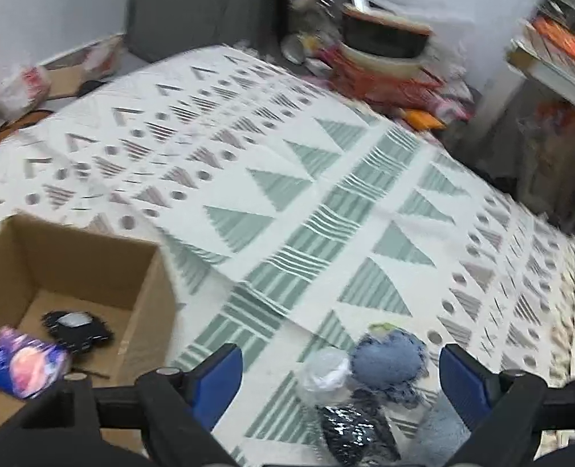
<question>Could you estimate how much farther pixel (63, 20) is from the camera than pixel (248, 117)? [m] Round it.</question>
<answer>0.65 metres</answer>
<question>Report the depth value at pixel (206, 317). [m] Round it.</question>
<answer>0.38 metres</answer>
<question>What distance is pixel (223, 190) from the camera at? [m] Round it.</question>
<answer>0.49 metres</answer>
